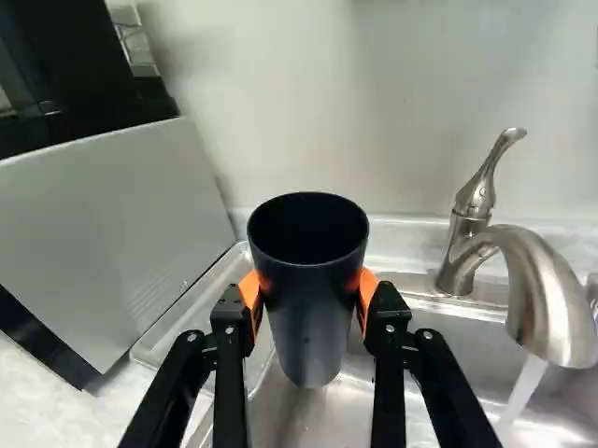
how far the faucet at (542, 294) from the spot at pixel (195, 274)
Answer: 510mm
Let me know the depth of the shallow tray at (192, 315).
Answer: 430mm
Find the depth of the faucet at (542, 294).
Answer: 153mm
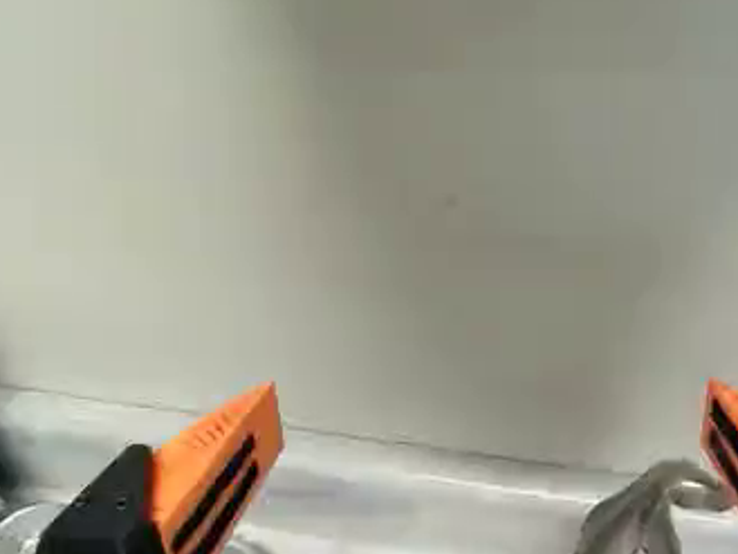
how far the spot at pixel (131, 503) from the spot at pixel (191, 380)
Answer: 329mm
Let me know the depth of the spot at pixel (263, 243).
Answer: 341mm
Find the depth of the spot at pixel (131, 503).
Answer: 128mm
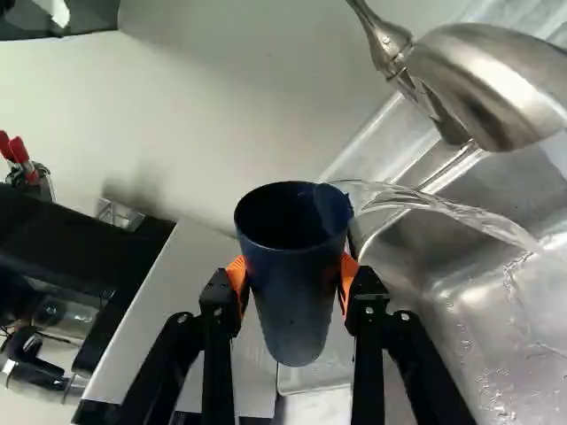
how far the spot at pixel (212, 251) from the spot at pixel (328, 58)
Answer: 447mm
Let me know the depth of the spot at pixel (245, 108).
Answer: 398mm
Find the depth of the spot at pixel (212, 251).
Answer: 501mm
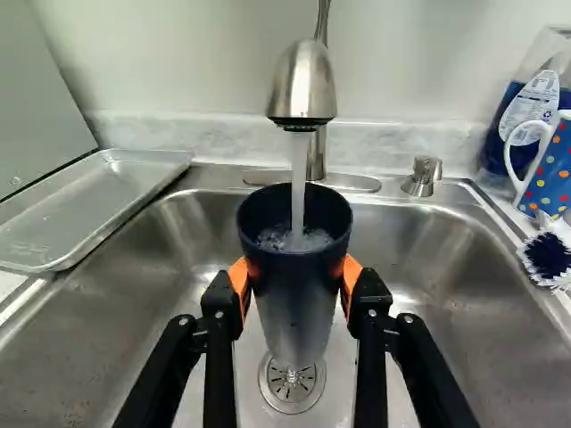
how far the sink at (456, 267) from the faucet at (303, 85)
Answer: 371mm
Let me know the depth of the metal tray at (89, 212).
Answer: 340mm
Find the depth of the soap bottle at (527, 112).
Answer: 313mm
